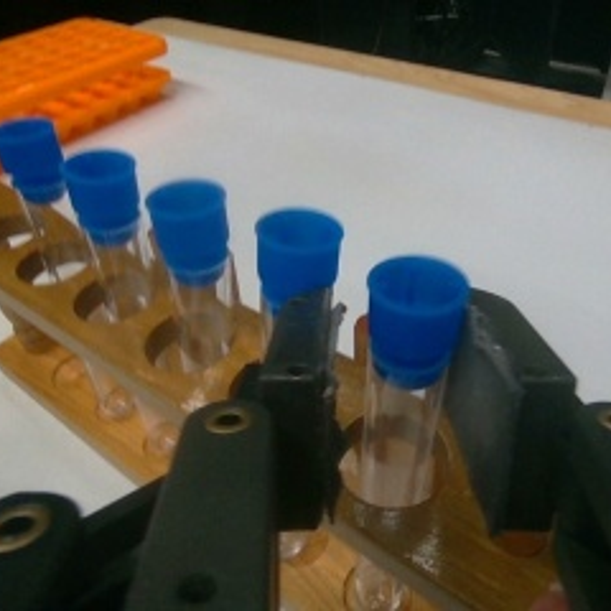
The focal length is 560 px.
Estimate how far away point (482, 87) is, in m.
0.51
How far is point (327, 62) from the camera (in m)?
0.58
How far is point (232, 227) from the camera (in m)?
0.33
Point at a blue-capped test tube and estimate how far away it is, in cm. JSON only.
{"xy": [187, 202], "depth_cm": 11.6}
